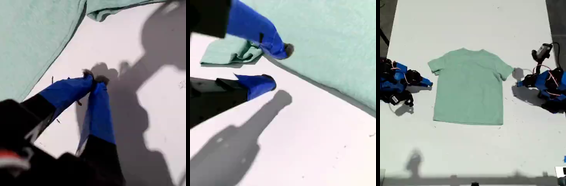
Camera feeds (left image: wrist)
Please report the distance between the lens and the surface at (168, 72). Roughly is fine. 15 cm or so.
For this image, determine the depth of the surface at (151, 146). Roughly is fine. About 16 cm.
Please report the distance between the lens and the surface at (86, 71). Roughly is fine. Around 19 cm.
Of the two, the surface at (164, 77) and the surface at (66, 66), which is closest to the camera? Looks like the surface at (164, 77).
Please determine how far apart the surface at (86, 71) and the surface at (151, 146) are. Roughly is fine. Straight line: 9 cm.
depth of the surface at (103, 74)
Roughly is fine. I'd say 18 cm.
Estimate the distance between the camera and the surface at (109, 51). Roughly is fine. Depth: 17 cm.
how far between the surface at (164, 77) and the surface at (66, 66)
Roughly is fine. Roughly 10 cm in a straight line.
